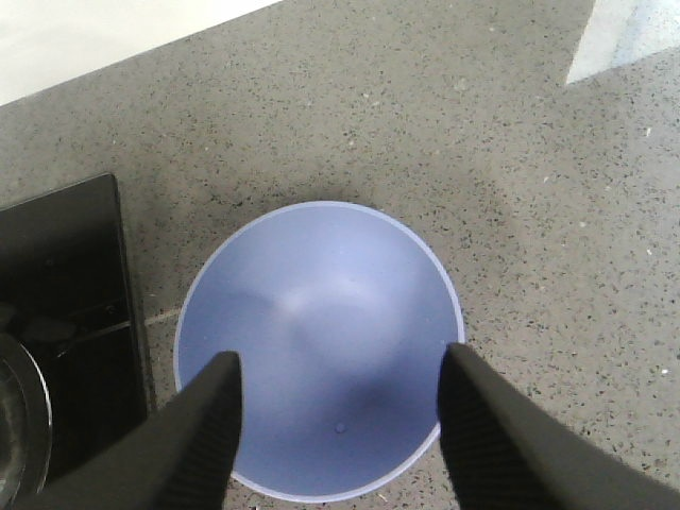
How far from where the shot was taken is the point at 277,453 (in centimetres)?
28.4

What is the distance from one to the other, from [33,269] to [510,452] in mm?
402

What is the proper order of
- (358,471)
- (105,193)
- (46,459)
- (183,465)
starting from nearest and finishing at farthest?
(183,465) → (358,471) → (46,459) → (105,193)

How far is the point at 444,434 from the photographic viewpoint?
0.366 ft

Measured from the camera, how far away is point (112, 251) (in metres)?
0.38

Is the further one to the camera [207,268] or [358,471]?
[207,268]

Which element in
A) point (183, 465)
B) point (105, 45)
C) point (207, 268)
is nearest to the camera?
point (183, 465)

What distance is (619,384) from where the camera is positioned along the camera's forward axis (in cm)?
29.9

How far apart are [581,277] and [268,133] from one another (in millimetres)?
244

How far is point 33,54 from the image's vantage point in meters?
0.43

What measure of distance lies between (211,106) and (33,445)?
0.885 ft

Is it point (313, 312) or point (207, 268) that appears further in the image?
point (313, 312)

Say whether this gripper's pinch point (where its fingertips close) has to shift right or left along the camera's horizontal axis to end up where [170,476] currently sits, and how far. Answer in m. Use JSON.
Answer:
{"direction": "left", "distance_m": 0.024}

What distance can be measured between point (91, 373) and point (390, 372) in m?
0.20

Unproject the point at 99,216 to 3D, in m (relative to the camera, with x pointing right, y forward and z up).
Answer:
(-0.184, 0.393, 0.021)

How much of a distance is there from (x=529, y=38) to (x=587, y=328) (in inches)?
8.61

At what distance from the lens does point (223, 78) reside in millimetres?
427

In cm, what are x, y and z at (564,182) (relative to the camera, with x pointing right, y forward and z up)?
(14.6, 34.6, 4.1)

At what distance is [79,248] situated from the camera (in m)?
0.39

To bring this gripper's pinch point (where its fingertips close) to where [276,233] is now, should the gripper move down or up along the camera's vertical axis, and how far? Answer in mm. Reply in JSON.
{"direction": "up", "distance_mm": 38}

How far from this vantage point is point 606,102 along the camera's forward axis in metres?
0.36

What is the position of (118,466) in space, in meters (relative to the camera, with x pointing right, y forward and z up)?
(-0.030, 0.071, -0.030)

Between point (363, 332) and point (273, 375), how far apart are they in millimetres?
63

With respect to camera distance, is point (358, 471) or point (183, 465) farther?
point (358, 471)

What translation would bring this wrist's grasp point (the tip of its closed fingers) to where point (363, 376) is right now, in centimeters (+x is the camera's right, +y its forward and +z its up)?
(1.1, 20.0, -4.9)

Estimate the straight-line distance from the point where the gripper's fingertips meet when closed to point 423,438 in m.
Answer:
0.15

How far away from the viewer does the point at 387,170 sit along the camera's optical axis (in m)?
0.37
